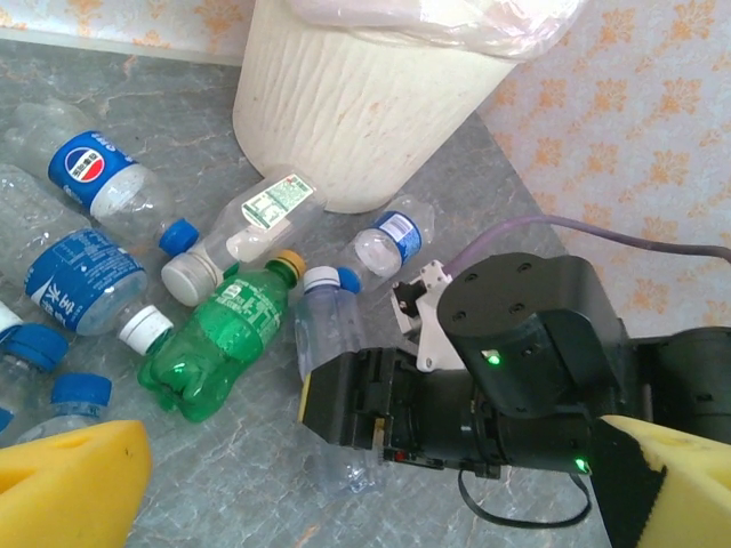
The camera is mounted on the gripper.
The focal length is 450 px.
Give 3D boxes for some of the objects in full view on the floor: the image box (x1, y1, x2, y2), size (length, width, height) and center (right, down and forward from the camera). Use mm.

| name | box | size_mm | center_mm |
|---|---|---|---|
| green plastic bottle | [138, 251, 306, 422] | [157, 57, 61] | [-101, 41, 354] |

